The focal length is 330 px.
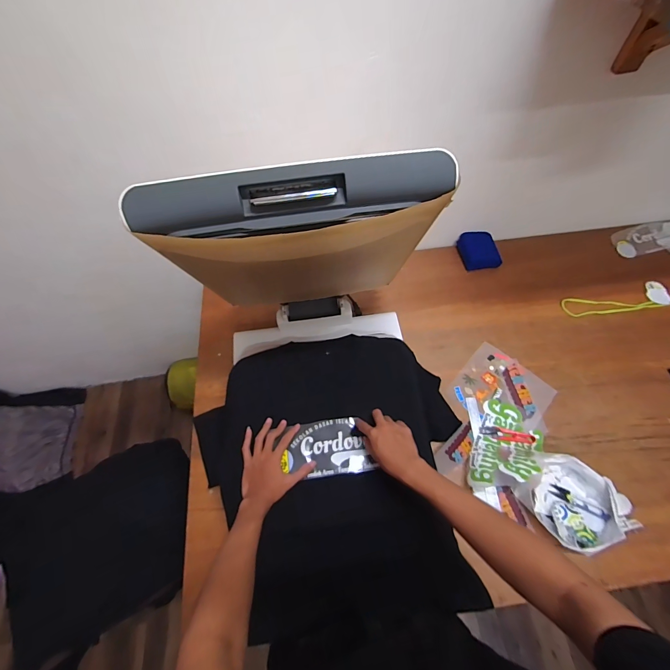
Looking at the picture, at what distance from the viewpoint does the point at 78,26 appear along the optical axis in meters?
1.166

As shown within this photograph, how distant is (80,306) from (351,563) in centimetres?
171.3

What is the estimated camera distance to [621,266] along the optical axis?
3.412ft

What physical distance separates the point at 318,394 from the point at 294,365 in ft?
0.289

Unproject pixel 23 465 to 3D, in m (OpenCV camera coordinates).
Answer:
(-1.356, 0.566, 1.448)

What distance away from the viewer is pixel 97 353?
1676mm

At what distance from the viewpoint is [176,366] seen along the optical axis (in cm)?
150.5

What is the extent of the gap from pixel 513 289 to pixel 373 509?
70.6 cm

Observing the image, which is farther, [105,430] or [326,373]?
[105,430]

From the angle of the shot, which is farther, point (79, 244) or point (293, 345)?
point (79, 244)

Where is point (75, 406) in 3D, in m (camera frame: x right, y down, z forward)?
(-1.266, 0.351, 1.628)

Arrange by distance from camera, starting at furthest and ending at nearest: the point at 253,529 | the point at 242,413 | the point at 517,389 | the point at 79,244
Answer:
the point at 79,244 > the point at 517,389 > the point at 242,413 > the point at 253,529

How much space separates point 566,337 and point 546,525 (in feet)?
1.589

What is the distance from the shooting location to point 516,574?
430 millimetres

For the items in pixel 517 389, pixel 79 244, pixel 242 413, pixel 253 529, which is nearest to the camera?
pixel 253 529

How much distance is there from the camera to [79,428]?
5.209 ft

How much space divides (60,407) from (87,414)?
136 millimetres

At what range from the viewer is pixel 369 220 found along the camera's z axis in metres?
0.457

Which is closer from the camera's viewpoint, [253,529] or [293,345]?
[253,529]

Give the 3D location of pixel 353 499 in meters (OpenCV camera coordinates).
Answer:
(0.040, 0.358, 0.726)

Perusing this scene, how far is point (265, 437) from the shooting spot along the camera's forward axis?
683 mm

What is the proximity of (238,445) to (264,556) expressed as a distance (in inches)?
8.66

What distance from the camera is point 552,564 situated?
1.334ft
